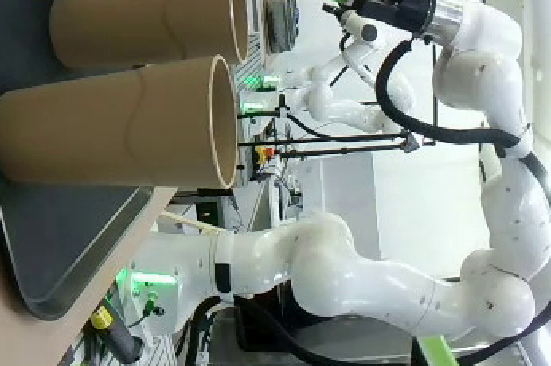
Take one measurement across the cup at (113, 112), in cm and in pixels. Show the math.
Physical size ~ 7.0 cm
Edge pixels: (113, 73), (113, 183)
Size in pixels = 183 - 73 = 110 px
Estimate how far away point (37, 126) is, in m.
0.35
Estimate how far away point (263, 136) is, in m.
2.41
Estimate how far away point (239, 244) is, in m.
0.95
